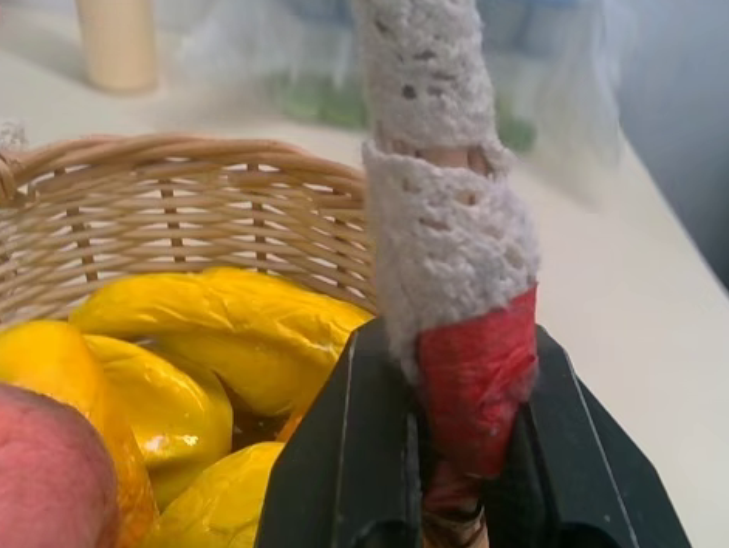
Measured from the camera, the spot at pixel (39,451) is 12 cm away.
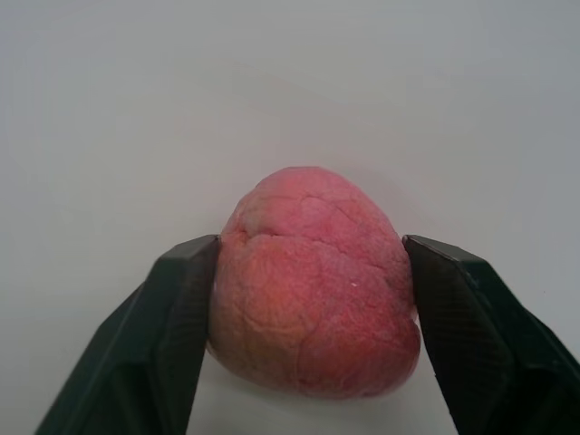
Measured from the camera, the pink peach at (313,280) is 8 cm away.
